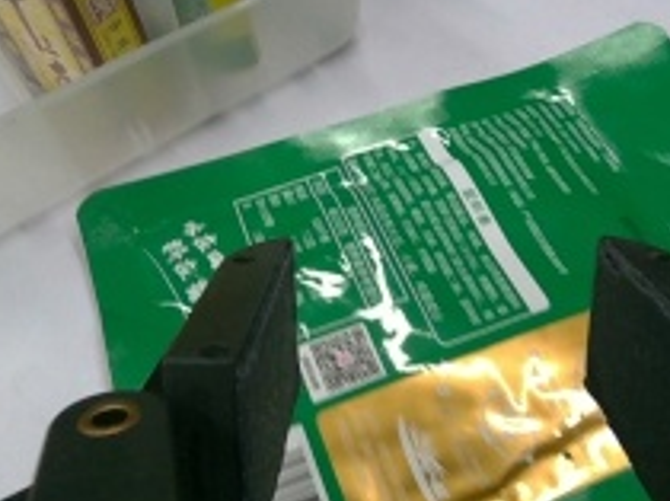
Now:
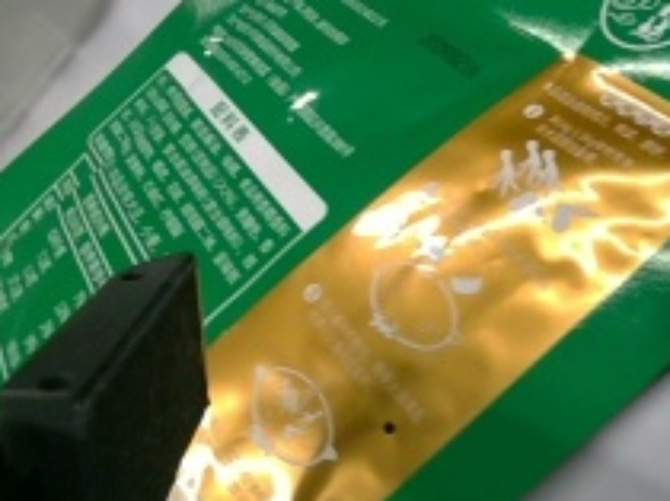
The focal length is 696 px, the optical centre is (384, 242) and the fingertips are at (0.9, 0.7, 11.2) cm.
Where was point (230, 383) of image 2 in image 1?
[466, 389]
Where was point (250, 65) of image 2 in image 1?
[496, 173]
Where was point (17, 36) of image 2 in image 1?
[294, 46]
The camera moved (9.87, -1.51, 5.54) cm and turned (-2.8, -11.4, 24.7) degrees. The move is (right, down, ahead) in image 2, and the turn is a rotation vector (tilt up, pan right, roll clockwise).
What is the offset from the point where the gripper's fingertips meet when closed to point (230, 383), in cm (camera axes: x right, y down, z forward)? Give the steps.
In image 1: (466, 389)
Lens distortion: small
Corrected for the turn = (466, 389) rotated by (2.8, 11.4, -24.7) degrees = (657, 281)
Shift in x = 657 - 230 = 427 px
Pixels from centre = 657 - 384 = 273 px
Depth = (focal length * move right - pixels from centre * move ahead) / shift = (696 * 9.87 - 273 * 5.54) / 427 = (6869.52 - 1512.42) / 427 = 5357.1 / 427 = 12.5 cm
Right of the camera = (x - centre x) * depth / focal length = (230 - 384) * 12.5 / 696 = -2.8 cm
Down from the camera = (y - centre y) * depth / focal length = (383 - 242) * 12.5 / 696 = 2.5 cm
Offset = (right, down, depth) - fingertips = (-2.8, 2.5, 12.5) - (0.9, 0.7, 11.2) = (-3.7, 1.8, 1.3) cm
Between the fingers? no
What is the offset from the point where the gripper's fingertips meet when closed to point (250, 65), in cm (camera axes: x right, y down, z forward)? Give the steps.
In image 1: (496, 173)
Lens distortion: small
Corrected for the turn = (496, 173) rotated by (2.8, 11.4, -24.7) degrees = (592, 62)
Shift in x = 592 - 250 = 342 px
Pixels from centre = 592 - 384 = 208 px
Depth = (focal length * move right - pixels from centre * move ahead) / shift = (696 * 9.87 - 208 * 5.54) / 342 = (6869.52 - 1152.32) / 342 = 5717.2 / 342 = 16.7 cm
Right of the camera = (x - centre x) * depth / focal length = (250 - 384) * 16.7 / 696 = -3.2 cm
Down from the camera = (y - centre y) * depth / focal length = (65 - 242) * 16.7 / 696 = -4.2 cm
Offset = (right, down, depth) - fingertips = (-3.2, -4.2, 16.7) - (0.9, 0.7, 11.2) = (-4.1, -4.9, 5.5) cm
Between the fingers? no
